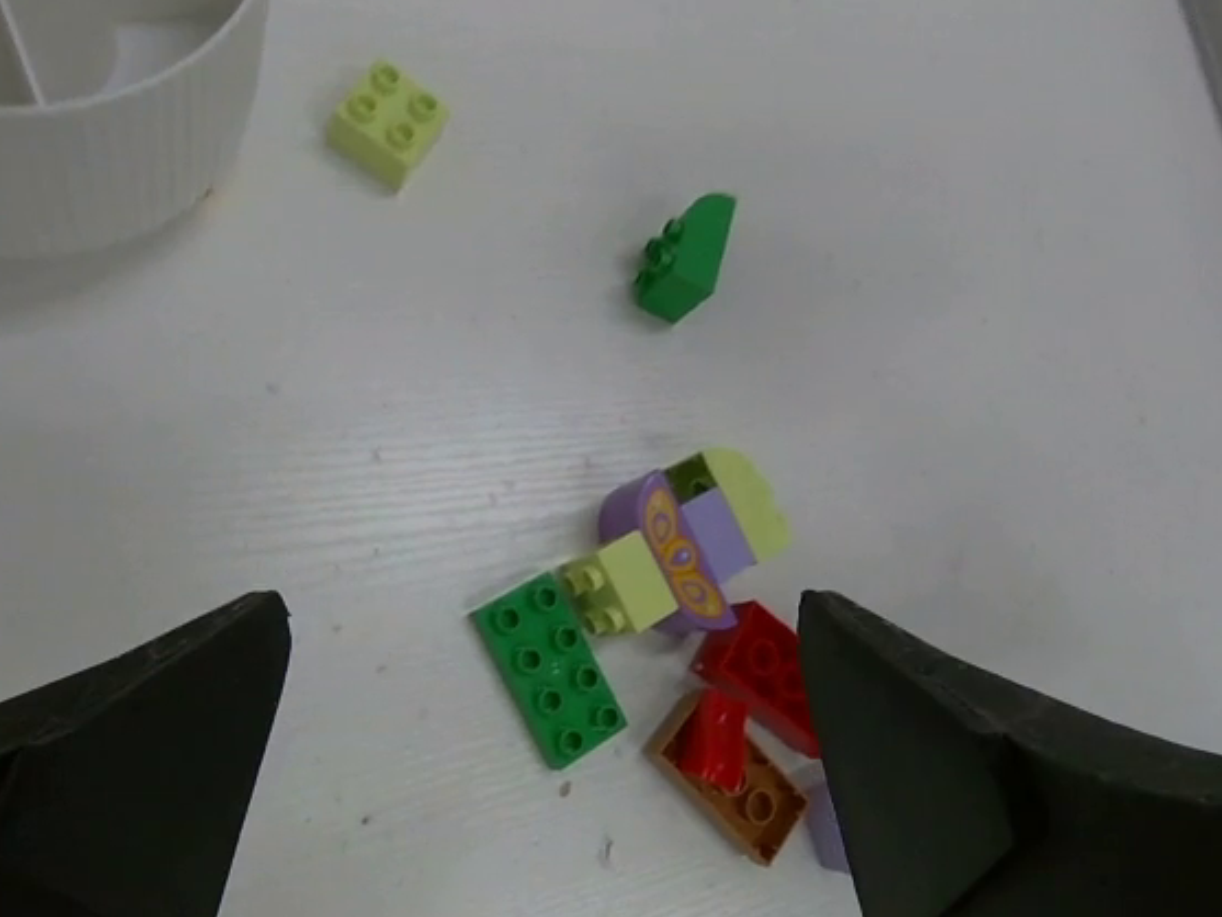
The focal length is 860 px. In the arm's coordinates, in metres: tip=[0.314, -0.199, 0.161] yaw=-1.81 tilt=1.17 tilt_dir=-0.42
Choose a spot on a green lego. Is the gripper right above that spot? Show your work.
Green lego: at (532, 635)
Going straight down, the gripper lands at: (375, 668)
Offset right in the image ≈ 0.052 m
Offset up in the image ≈ 0.013 m
Image right, in the arm's axes = (cos(yaw), sin(yaw)) = (cos(-1.81), sin(-1.81)) = (-0.237, -0.972)
Image up, in the arm's axes = (-sin(yaw), cos(yaw)) = (0.972, -0.237)
Move = offset right * image right + offset up * image up = 0.052 * (-0.237, -0.972) + 0.013 * (0.972, -0.237) = (0.000, -0.054) m
Goal = tip + move = (0.314, -0.199) + (0.000, -0.054) = (0.314, -0.253) m
Distance to move = sqrt(0.000^2 + (-0.054)^2) = 0.054 m
Lined up (within 0.02 m)? 0.054 >= 0.02, so no
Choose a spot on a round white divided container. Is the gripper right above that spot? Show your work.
Round white divided container: at (49, 115)
Going straight down, the gripper lands at: (375, 668)
Offset right in the image ≈ -0.098 m
Offset up in the image ≈ 0.115 m
Image right, in the arm's axes = (cos(yaw), sin(yaw)) = (cos(-1.81), sin(-1.81)) = (-0.237, -0.972)
Image up, in the arm's axes = (-sin(yaw), cos(yaw)) = (0.972, -0.237)
Move = offset right * image right + offset up * image up = -0.098 * (-0.237, -0.972) + 0.115 * (0.972, -0.237) = (0.135, 0.068) m
Goal = tip + move = (0.314, -0.199) + (0.135, 0.068) = (0.449, -0.131) m
Distance to move = sqrt(0.135^2 + 0.068^2) = 0.151 m
Lined up (within 0.02 m)? 0.151 >= 0.02, so no
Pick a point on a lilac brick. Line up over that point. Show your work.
Lilac brick: at (707, 514)
Going straight down, the gripper lands at: (375, 668)
Offset right in the image ≈ 0.113 m
Offset up in the image ≈ 0.057 m
Image right, in the arm's axes = (cos(yaw), sin(yaw)) = (cos(-1.81), sin(-1.81)) = (-0.237, -0.972)
Image up, in the arm's axes = (-sin(yaw), cos(yaw)) = (0.972, -0.237)
Move = offset right * image right + offset up * image up = 0.113 * (-0.237, -0.972) + 0.057 * (0.972, -0.237) = (0.029, -0.123) m
Goal = tip + move = (0.314, -0.199) + (0.029, -0.123) = (0.343, -0.322) m
Distance to move = sqrt(0.029^2 + (-0.123)^2) = 0.126 m
Lined up already (within 0.02 m)? 0.126 >= 0.02, so no
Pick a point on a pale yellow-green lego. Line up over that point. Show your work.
Pale yellow-green lego: at (385, 126)
Going straight down, the gripper lands at: (375, 668)
Offset right in the image ≈ -0.012 m
Offset up in the image ≈ 0.192 m
Image right, in the arm's axes = (cos(yaw), sin(yaw)) = (cos(-1.81), sin(-1.81)) = (-0.237, -0.972)
Image up, in the arm's axes = (-sin(yaw), cos(yaw)) = (0.972, -0.237)
Move = offset right * image right + offset up * image up = -0.012 * (-0.237, -0.972) + 0.192 * (0.972, -0.237) = (0.189, -0.034) m
Goal = tip + move = (0.314, -0.199) + (0.189, -0.034) = (0.503, -0.233) m
Distance to move = sqrt(0.189^2 + (-0.034)^2) = 0.192 m
Lined up already (within 0.02 m)? 0.192 >= 0.02, so no
